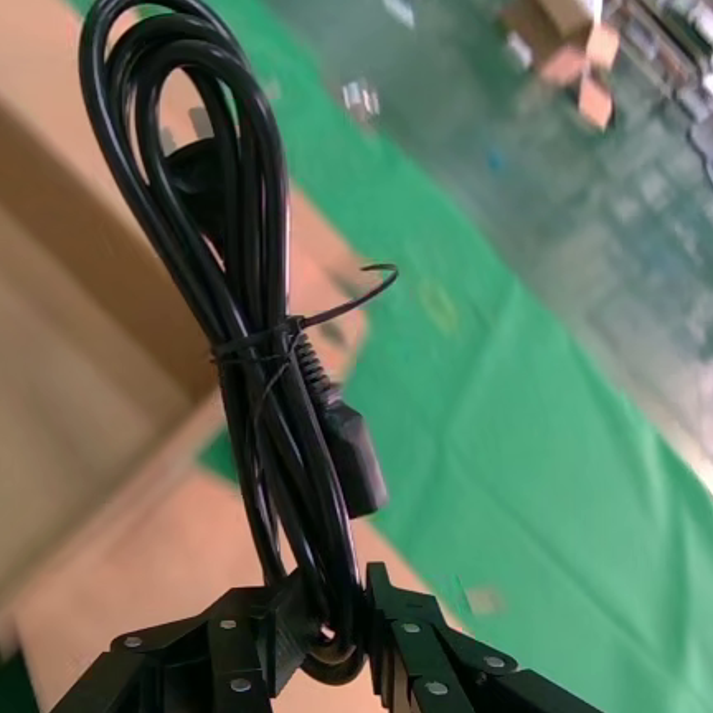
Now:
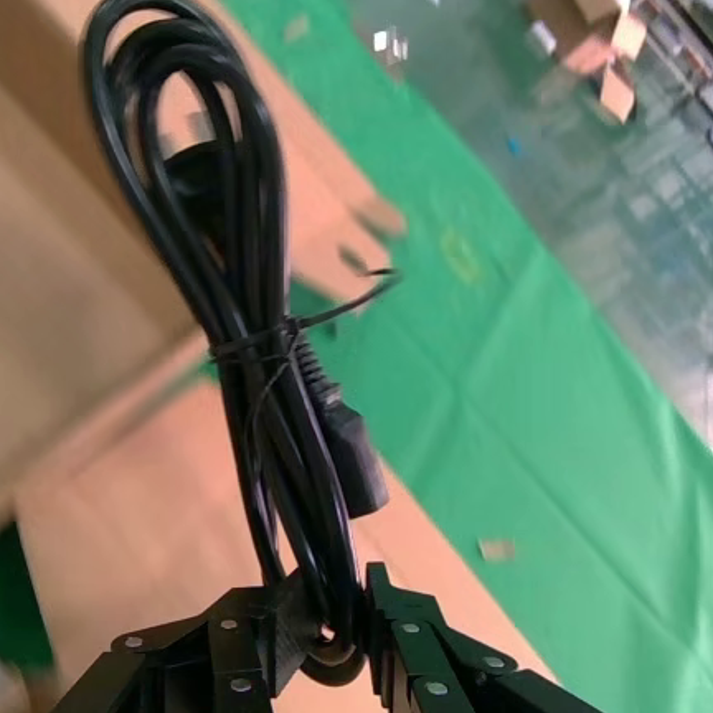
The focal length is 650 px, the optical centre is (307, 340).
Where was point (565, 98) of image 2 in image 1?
[544, 107]
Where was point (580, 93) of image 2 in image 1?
[558, 102]
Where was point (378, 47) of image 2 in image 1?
[350, 101]
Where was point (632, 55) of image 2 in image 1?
[608, 62]
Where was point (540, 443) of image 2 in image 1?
[524, 487]
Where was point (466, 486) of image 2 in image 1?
[452, 539]
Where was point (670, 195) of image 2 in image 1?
[654, 196]
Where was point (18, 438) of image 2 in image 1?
[19, 544]
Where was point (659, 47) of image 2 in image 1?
[634, 52]
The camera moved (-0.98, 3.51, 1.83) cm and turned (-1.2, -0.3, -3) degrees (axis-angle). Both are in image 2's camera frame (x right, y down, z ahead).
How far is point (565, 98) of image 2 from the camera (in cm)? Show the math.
Match in image 1: (544, 107)
Lens distortion: small
With the camera's turn undone = (544, 107) rotated by (1.2, 0.3, 3) degrees = (562, 104)
Shift in y = 104 - 98 = 6 px, too small to triangulate
Depth ≈ 392.9 cm
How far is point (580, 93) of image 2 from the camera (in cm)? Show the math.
Match in image 1: (558, 102)
Lens distortion: small
With the camera's turn undone = (558, 102) rotated by (1.2, 0.3, 3) degrees = (576, 100)
Shift in y = 100 - 93 = 7 px, too small to triangulate
Depth ≈ 410.0 cm
